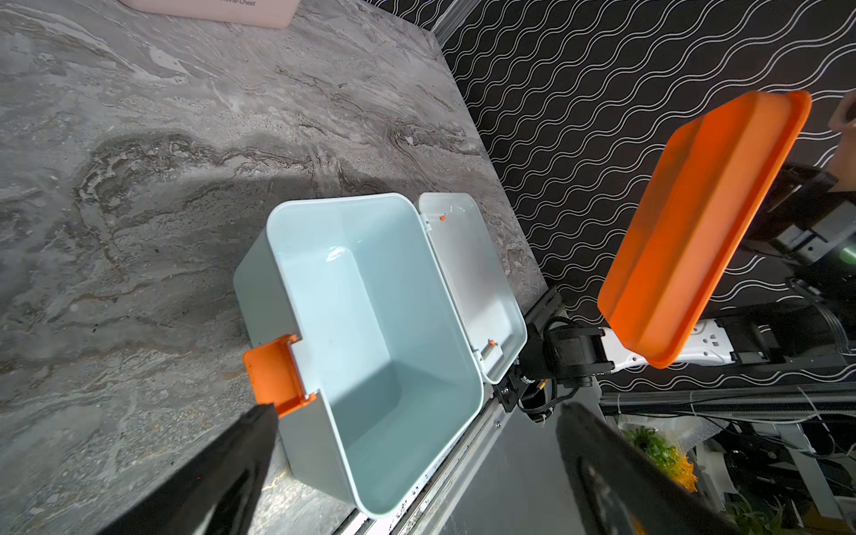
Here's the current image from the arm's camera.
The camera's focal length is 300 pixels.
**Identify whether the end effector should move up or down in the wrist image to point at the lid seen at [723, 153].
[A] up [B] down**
A

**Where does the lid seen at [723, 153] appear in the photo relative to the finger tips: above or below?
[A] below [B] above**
B

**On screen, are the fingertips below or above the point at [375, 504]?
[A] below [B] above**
B

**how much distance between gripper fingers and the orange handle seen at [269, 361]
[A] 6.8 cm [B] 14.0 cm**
B

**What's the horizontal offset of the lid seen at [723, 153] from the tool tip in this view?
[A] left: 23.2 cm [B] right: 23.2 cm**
B

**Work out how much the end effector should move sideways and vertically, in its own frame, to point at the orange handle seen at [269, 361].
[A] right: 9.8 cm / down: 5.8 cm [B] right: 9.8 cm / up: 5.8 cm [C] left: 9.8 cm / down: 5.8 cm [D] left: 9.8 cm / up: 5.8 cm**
C

